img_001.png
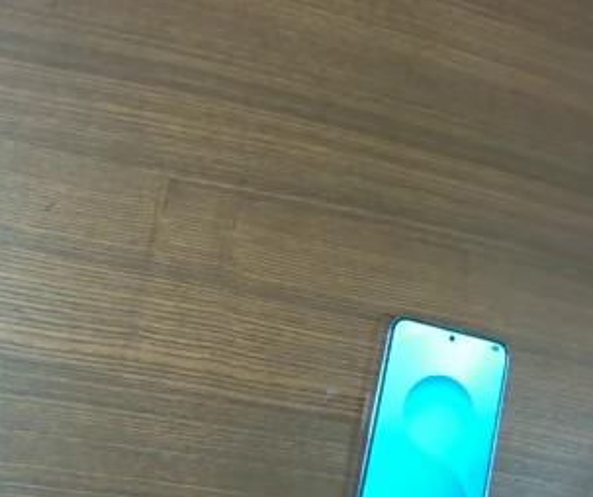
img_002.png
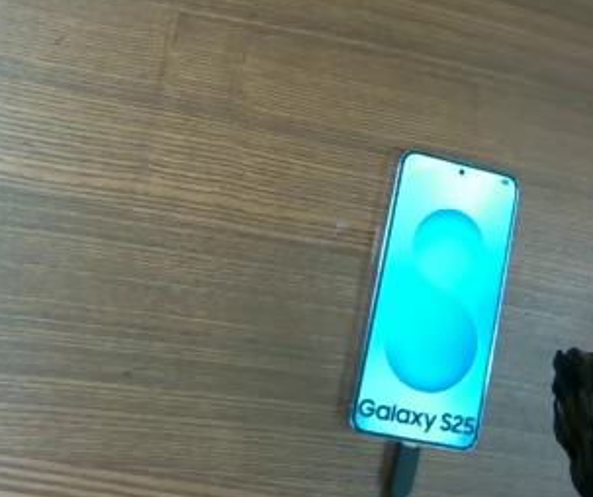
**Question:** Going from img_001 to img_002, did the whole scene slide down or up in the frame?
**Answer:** up

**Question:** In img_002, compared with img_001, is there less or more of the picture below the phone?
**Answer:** more

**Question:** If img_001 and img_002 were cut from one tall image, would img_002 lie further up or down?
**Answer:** down

